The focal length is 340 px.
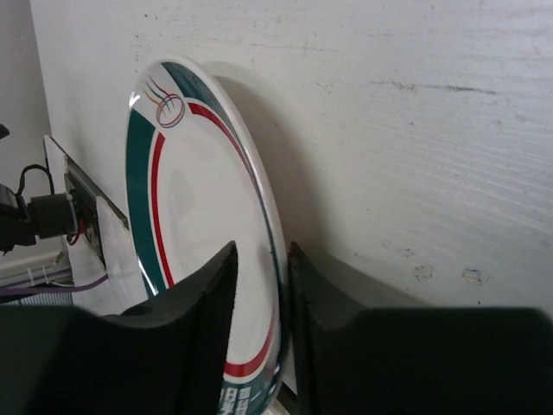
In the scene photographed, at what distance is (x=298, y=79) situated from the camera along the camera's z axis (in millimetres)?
131

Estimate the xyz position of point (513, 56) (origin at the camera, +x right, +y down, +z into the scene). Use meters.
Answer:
(0.055, -0.036, 0.077)

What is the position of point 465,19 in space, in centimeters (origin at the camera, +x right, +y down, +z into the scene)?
(4.7, -4.8, 8.3)

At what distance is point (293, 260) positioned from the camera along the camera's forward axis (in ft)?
0.401

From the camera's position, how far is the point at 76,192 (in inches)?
19.96

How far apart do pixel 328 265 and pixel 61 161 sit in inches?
24.81

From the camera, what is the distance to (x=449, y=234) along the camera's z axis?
0.097 m

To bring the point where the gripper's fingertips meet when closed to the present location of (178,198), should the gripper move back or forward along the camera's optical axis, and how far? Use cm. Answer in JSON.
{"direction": "forward", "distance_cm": 8.3}

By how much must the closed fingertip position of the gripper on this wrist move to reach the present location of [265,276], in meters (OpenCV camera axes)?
(0.001, 0.014, 0.016)

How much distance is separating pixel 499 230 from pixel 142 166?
0.231 metres

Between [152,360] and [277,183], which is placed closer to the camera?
[152,360]

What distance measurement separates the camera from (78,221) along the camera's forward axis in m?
0.497

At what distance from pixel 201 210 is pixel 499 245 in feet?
0.530

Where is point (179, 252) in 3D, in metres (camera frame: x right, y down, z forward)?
(-0.072, 0.030, 0.248)

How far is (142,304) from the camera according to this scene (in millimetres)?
80

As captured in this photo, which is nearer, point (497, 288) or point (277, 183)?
point (497, 288)

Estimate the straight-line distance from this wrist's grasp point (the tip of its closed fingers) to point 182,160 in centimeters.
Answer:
9.9

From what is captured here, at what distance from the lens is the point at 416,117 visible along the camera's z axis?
3.85 inches

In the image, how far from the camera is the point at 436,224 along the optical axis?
99 millimetres

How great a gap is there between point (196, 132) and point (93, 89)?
0.798 feet

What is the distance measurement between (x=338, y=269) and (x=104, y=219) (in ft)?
1.209

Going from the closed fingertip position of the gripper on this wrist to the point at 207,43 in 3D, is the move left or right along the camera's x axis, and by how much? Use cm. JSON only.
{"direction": "left", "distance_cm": 2.9}

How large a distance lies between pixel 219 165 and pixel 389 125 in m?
0.101

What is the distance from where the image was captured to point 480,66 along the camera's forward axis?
0.083m

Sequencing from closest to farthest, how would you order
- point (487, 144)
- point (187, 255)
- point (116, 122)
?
point (487, 144), point (187, 255), point (116, 122)

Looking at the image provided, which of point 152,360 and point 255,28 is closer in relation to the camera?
point 152,360

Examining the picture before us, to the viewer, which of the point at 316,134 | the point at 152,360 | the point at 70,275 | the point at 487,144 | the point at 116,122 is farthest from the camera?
the point at 70,275
